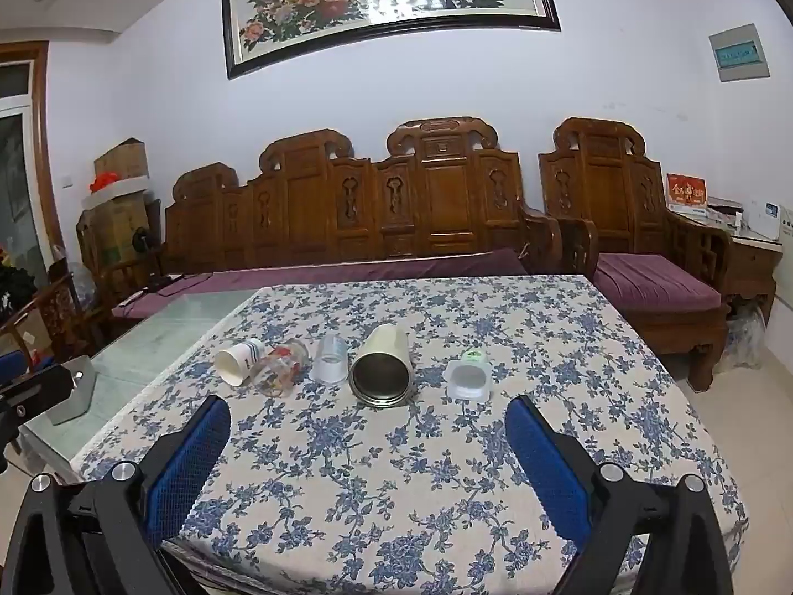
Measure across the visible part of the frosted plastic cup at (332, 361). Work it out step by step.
Real span ≈ 8.5 cm
Endpoints: (326, 384), (340, 336)
Span in pixels = √((340 - 326)² + (384 - 336)²) = 50 px
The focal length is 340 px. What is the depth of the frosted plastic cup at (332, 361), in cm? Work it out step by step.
Distance = focal length × real span / span in pixels = 340 × 8.5 / 50 = 57.8 cm
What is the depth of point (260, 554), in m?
0.272
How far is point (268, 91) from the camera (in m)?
1.541
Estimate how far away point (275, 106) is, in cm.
157.0
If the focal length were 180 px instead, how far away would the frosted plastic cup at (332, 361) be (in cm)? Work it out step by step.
Distance = focal length × real span / span in pixels = 180 × 8.5 / 50 = 30.6 cm
